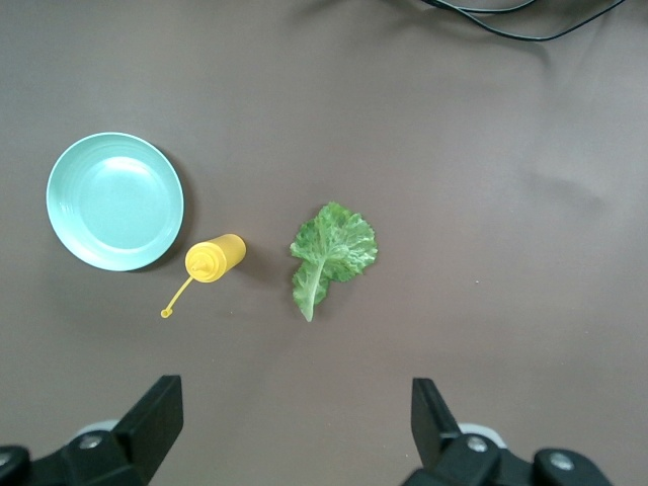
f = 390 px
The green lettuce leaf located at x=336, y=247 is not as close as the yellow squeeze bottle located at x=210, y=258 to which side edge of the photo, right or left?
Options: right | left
left
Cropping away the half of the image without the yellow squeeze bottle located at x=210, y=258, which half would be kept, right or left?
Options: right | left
left
